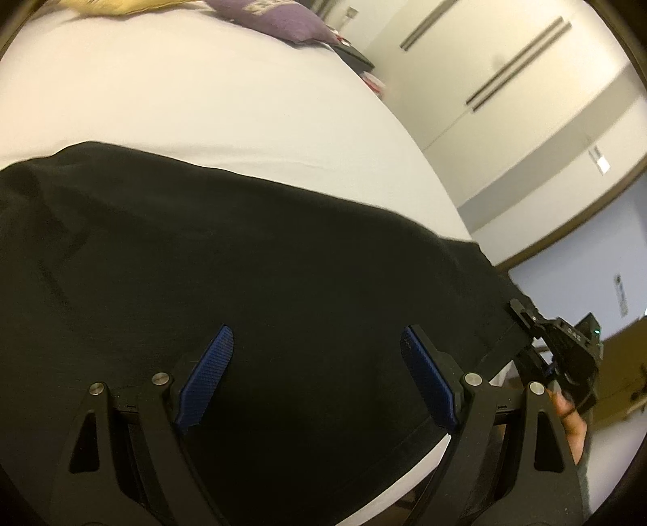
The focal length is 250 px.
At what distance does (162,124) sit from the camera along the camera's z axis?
0.747 ft

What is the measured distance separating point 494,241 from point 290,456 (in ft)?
6.292

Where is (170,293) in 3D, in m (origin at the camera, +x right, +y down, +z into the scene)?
(-0.092, 0.016, 0.138)

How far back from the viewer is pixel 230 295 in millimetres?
158

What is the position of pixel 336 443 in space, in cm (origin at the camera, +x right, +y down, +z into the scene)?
(1.1, 11.4, 13.6)

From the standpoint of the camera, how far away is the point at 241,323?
0.152 metres

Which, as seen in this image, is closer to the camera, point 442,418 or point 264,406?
point 442,418

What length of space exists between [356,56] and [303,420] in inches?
77.87

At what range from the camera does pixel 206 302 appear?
0.147 m

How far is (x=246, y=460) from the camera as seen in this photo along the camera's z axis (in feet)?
0.360

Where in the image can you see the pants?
(263, 283)

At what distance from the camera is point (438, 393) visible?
0.073 meters

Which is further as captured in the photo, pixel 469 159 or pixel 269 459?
pixel 469 159

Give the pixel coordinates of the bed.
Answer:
(202,93)

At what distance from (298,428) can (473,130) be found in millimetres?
1546

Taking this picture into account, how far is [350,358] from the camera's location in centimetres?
17.3

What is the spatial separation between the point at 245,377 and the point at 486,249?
6.353 ft

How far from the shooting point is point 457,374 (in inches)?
2.98

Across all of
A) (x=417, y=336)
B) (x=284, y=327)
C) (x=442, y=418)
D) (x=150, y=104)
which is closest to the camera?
(x=442, y=418)
